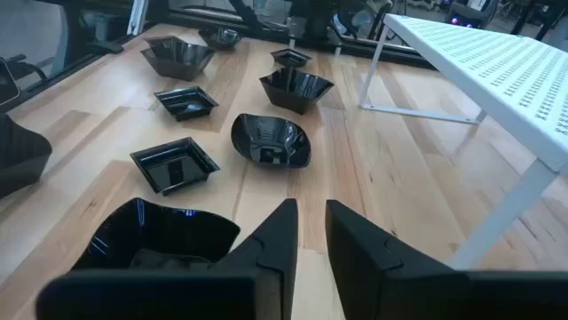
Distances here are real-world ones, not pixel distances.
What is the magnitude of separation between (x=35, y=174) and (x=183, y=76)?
0.830ft

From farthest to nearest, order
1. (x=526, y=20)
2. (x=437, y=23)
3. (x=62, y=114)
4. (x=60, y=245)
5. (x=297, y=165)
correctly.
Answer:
(x=526, y=20) → (x=437, y=23) → (x=62, y=114) → (x=297, y=165) → (x=60, y=245)

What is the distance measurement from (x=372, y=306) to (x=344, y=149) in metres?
0.306

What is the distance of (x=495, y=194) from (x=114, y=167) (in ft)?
1.376

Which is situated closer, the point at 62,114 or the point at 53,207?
the point at 53,207

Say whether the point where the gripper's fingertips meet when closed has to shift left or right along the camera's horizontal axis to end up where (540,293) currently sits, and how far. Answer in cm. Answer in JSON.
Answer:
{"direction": "right", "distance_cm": 2.2}

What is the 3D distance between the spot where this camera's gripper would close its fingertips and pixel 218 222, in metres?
0.121

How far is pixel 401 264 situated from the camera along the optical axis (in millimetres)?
61

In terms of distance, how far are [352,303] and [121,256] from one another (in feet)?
0.568

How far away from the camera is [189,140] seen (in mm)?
303

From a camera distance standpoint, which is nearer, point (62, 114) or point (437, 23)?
point (62, 114)

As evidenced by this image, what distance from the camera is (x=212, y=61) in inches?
20.33

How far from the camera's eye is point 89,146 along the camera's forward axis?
0.962 feet

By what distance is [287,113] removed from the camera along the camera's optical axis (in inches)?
16.26

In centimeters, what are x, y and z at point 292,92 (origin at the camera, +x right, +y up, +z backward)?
(1.1, 9.5, -40.1)

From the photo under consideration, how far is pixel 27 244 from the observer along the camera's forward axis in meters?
0.204

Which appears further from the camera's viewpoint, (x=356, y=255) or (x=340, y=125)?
(x=340, y=125)

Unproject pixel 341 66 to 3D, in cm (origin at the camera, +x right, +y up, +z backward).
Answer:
(12.0, 20.1, -60.8)

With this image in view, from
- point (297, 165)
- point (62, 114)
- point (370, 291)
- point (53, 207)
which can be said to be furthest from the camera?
point (62, 114)

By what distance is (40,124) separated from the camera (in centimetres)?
30.7

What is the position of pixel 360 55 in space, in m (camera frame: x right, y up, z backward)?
(0.180, 0.251, -0.681)

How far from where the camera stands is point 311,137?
372mm

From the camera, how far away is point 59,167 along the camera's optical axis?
26.4cm

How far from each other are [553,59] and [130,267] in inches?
18.49

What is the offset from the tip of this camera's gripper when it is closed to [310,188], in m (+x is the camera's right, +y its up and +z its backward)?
(0.016, -0.008, -0.188)

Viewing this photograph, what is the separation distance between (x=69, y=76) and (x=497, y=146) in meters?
0.630

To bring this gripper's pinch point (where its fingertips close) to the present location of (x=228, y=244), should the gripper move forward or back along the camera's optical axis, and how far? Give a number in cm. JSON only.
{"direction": "forward", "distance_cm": 10.5}
